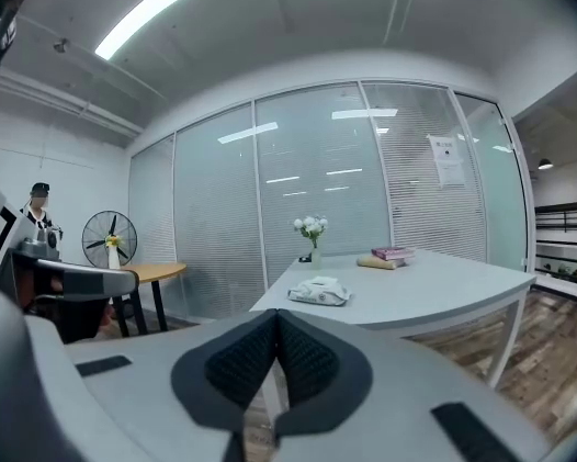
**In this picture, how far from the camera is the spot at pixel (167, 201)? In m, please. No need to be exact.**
1.75 m

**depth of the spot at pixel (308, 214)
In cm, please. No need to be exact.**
141 cm

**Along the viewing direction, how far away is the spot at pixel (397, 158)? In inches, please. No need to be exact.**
50 in

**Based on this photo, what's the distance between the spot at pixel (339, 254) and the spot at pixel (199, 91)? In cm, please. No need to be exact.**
268 cm

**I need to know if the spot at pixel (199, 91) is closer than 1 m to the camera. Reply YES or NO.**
NO

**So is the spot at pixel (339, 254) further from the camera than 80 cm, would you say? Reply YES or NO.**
YES

